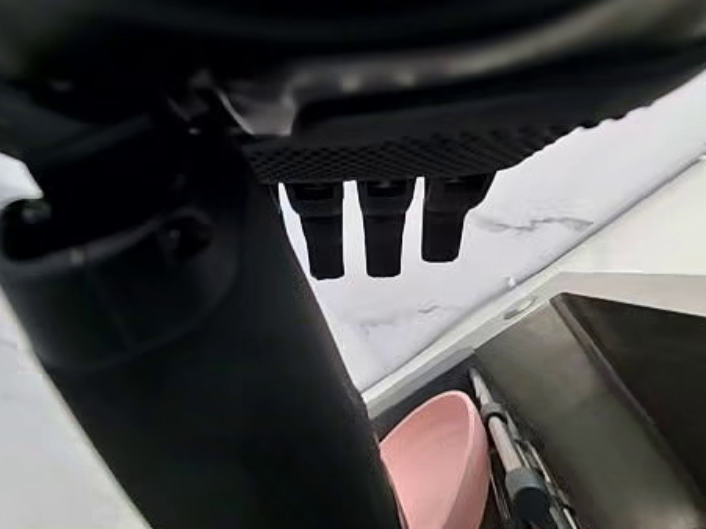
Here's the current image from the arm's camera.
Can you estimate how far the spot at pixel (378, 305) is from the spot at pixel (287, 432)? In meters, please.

0.442 meters

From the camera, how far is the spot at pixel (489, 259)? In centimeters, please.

48.0 centimeters

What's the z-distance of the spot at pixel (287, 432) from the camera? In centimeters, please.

6.1 centimeters

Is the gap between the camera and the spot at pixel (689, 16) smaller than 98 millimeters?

yes

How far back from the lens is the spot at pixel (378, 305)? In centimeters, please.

50.1 centimeters

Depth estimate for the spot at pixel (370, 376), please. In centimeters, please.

50.4 centimeters

